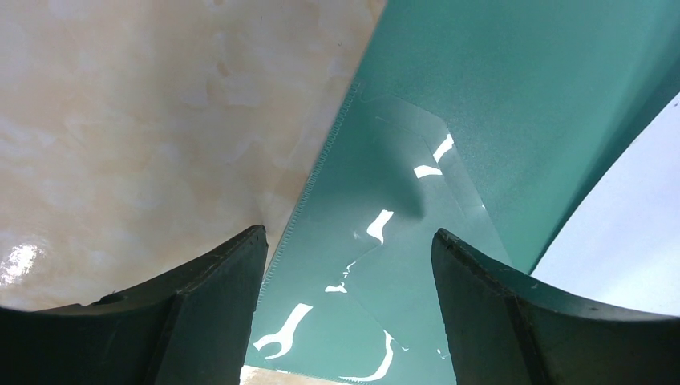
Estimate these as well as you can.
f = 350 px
The camera sees the spot at x=544, y=289 at a depth of 8.4 centimeters.
The camera sees the spot at x=179, y=98 at a depth of 12.4 centimeters.
The camera sees the spot at x=661, y=358 at a depth of 4.4 centimeters.
The camera sees the spot at x=20, y=353 at a depth of 4.3 centimeters.
The camera sees the spot at x=63, y=22 at a depth of 10.9 centimeters.
